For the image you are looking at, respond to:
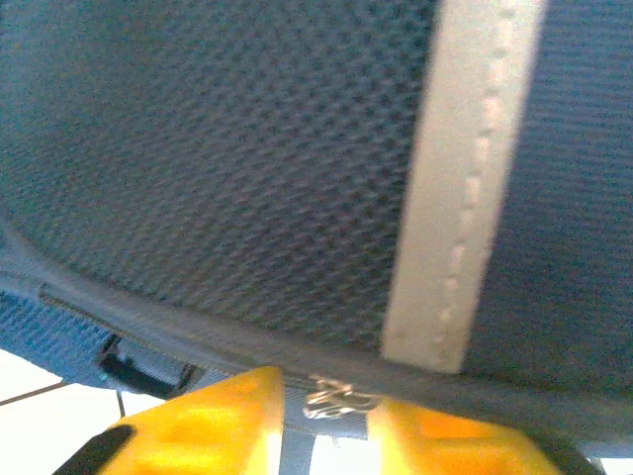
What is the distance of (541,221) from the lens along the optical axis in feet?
0.218

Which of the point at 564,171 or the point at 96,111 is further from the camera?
the point at 96,111

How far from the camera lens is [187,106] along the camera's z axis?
0.084 m

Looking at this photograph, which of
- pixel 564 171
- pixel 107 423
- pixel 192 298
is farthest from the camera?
pixel 107 423

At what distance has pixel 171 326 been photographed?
86 millimetres

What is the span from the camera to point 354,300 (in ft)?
0.248

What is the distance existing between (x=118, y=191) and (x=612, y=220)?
100 millimetres

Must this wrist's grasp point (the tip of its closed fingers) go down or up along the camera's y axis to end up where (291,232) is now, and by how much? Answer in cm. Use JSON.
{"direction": "up", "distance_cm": 3.6}

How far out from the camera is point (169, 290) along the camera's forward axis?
88mm

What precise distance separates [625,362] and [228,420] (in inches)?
2.69

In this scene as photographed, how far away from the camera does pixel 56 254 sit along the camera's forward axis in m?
0.099

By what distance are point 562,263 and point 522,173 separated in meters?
0.017

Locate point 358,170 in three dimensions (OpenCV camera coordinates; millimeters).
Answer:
(8, -13, 73)

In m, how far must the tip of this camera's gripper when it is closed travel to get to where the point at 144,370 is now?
0.071

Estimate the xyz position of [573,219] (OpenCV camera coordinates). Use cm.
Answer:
(4.4, -0.4, 6.6)

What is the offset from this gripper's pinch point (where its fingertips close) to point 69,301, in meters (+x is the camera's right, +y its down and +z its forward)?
(-0.067, -0.019, 0.008)

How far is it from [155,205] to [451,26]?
2.71 inches

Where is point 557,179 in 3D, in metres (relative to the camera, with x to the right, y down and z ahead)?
(0.041, -0.010, 0.065)

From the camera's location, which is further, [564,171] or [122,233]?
[122,233]

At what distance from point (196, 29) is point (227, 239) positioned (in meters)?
0.045

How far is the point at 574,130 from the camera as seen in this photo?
0.064m

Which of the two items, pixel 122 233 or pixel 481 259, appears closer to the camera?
pixel 481 259

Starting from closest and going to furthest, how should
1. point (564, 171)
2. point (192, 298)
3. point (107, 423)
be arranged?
point (564, 171), point (192, 298), point (107, 423)

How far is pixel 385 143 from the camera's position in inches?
2.81

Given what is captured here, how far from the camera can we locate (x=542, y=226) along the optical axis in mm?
67

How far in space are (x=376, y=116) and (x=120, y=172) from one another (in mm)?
61

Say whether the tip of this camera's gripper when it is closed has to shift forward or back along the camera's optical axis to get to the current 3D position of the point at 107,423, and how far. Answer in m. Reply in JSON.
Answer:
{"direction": "forward", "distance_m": 0.100}
